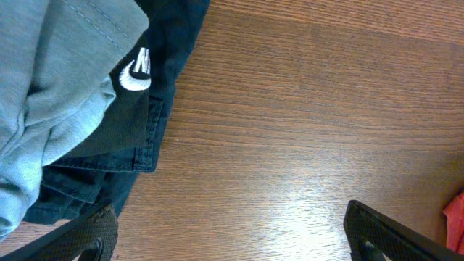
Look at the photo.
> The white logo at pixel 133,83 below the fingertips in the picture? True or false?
False.
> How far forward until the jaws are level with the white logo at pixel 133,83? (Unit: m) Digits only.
0.058
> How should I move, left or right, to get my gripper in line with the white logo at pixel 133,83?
left
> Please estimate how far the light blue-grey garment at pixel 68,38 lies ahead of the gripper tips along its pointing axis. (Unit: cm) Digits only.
2.4
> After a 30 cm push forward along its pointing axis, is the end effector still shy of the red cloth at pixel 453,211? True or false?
False.
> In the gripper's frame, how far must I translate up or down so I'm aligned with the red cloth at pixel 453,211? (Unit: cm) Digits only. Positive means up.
-12.2
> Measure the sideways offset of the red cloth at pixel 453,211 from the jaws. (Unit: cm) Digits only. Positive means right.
24.6
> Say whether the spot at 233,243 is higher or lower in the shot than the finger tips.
Lower.
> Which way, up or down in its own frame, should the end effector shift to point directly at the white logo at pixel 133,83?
up
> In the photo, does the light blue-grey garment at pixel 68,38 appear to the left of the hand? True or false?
True.
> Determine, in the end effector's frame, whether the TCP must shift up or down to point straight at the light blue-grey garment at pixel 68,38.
up
